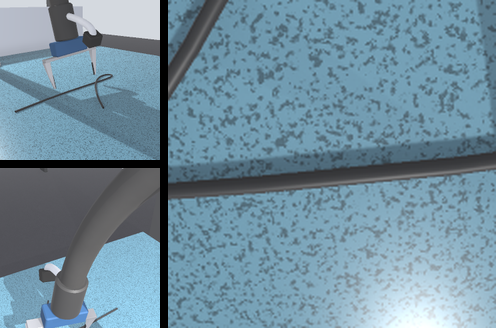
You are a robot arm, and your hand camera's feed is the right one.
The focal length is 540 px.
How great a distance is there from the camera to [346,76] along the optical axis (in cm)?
11.7

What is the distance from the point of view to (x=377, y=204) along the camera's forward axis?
13.1 centimetres

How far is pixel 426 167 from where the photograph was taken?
12.2 centimetres

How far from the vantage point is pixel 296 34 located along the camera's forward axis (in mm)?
114
